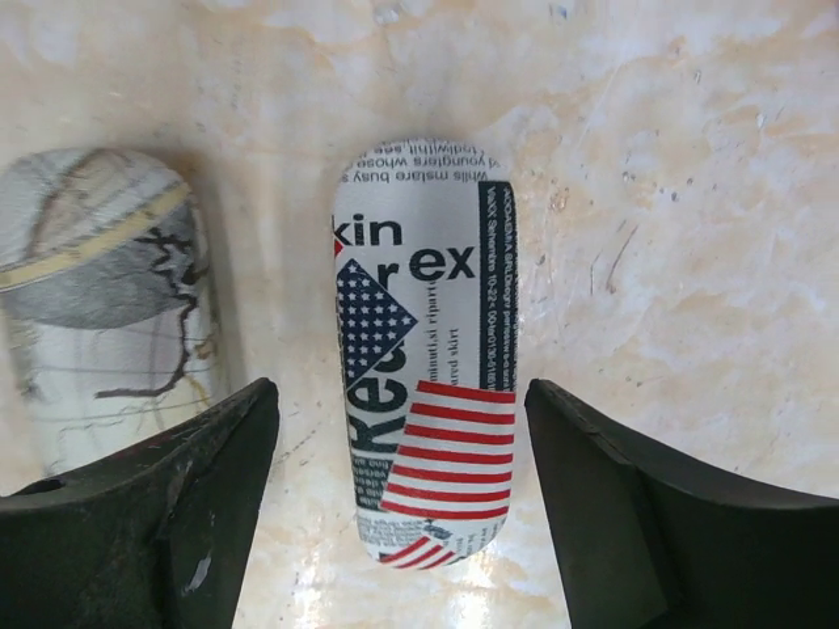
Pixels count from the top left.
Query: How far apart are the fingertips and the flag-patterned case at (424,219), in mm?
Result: 50
